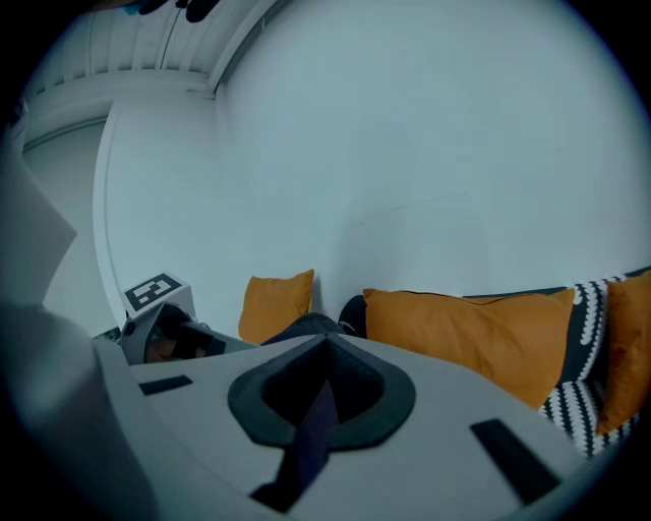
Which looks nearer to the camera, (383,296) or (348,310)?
(383,296)

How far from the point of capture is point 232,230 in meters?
1.10

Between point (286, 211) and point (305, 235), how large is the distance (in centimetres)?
16.9

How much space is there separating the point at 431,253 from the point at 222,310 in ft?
4.32

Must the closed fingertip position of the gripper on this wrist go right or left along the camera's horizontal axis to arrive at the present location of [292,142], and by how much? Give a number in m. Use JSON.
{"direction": "left", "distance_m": 0.156}

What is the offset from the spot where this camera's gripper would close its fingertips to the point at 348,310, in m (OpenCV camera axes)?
(0.094, 0.156, 0.496)

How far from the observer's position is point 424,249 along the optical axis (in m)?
0.43

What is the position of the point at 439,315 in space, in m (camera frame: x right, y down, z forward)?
(0.252, 0.126, 0.288)

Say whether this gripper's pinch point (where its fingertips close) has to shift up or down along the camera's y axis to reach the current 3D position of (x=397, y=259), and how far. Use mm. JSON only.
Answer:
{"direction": "up", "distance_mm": 51}

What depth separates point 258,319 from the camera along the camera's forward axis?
0.72 meters

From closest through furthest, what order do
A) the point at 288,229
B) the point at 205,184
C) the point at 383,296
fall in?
the point at 383,296
the point at 288,229
the point at 205,184

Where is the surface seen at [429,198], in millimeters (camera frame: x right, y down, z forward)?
(301, -178, 385)

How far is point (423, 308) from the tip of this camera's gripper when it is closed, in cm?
32.2

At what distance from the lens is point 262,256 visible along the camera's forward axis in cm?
93.5

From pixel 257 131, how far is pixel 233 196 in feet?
1.63

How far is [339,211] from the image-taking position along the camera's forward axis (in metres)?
0.58

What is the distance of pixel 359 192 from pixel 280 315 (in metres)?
0.60

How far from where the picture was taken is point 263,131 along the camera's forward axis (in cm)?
70.1

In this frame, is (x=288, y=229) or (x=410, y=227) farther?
(x=288, y=229)

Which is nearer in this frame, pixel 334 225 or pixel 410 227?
pixel 410 227

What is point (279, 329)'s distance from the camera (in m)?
0.62

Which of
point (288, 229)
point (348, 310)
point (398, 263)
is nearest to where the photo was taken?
point (398, 263)

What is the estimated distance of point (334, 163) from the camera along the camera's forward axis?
53.7 centimetres

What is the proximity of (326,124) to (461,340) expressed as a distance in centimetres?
81.0

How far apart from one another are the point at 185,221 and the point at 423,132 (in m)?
1.40

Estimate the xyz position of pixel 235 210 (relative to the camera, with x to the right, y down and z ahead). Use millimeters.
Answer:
(-678, -366, 1014)

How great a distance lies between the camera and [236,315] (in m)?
1.07
